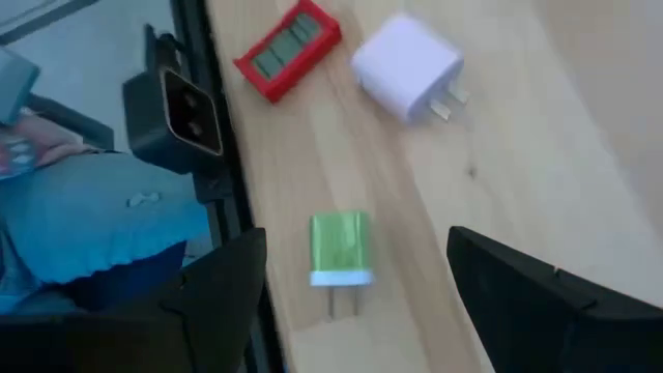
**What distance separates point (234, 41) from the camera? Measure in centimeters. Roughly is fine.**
approx. 23 cm

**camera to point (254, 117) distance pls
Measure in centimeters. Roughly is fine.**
approx. 22 cm

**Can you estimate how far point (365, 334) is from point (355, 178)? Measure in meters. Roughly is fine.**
approx. 0.08 m

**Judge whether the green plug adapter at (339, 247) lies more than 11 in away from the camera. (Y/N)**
N

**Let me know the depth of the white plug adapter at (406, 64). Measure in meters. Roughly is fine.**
approx. 0.17 m

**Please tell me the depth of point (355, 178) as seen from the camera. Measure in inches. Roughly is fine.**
approx. 8 in

